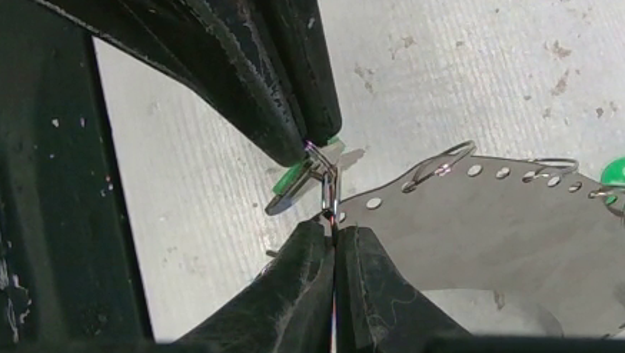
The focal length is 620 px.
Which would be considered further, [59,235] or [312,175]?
[59,235]

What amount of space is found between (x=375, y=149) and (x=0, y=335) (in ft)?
0.661

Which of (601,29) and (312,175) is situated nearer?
(312,175)

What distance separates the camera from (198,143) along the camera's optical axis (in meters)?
0.302

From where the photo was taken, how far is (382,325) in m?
0.086

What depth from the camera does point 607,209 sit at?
185 mm

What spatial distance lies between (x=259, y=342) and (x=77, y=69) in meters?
0.275

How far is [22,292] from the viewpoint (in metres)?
0.309

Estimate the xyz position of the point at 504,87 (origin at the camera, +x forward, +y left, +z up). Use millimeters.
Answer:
(277, -87, 40)

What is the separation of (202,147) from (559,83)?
0.553 feet

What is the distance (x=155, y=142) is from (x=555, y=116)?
18.8 centimetres

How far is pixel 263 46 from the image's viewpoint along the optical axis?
0.371 feet

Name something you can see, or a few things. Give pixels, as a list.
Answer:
- keyring [444, 163]

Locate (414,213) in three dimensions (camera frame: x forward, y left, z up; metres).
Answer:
(0.160, -0.026, -0.010)

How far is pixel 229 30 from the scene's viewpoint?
0.349 ft

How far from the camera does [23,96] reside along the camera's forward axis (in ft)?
1.059

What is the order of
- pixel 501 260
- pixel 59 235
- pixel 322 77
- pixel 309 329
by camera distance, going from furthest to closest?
1. pixel 59 235
2. pixel 501 260
3. pixel 322 77
4. pixel 309 329

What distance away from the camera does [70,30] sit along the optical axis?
323mm
